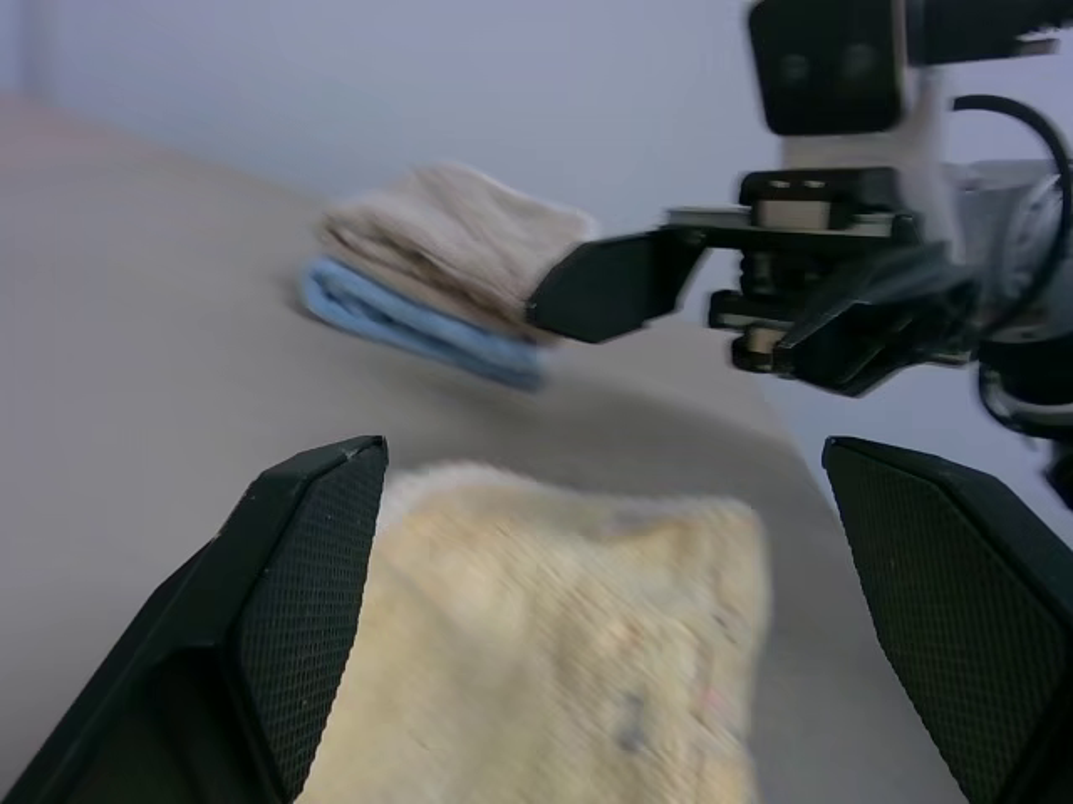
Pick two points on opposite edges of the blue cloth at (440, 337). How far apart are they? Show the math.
Real size ~ 14.6 cm
Edges: (302, 279), (543, 381)
Apparent size = sqrt((543 - 302)**2 + (381 - 279)**2) = 262 px
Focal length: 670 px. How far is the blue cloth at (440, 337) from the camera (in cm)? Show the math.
Depth = focal length * real size / apparent size = 670 * 14.6 / 262 = 37.3 cm
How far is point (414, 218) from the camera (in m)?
0.361
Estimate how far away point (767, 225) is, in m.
0.197
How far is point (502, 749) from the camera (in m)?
0.172
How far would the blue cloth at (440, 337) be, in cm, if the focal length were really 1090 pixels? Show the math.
Depth = focal length * real size / apparent size = 1090 * 14.6 / 262 = 60.7 cm
